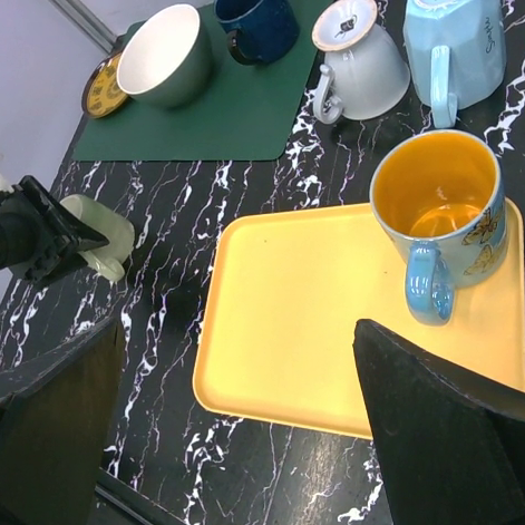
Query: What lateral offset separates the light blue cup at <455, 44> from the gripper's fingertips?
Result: Right: 18.2 cm
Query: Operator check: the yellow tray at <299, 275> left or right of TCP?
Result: Right
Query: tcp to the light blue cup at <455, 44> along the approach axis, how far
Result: 30.0 cm
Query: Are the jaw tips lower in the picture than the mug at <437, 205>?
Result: Yes
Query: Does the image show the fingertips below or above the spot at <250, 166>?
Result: Below
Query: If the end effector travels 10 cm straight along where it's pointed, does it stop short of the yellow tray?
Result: Yes
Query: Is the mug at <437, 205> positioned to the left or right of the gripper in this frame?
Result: Right
